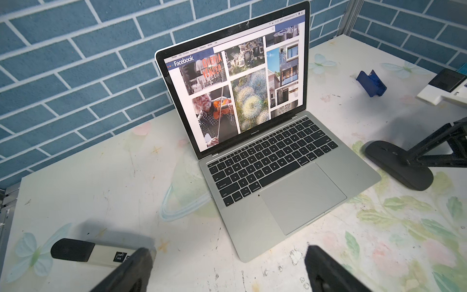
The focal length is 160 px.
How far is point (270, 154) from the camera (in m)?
0.367
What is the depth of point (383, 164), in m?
0.323
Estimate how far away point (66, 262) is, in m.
0.300
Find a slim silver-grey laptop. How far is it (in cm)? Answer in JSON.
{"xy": [281, 171], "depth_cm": 34.2}
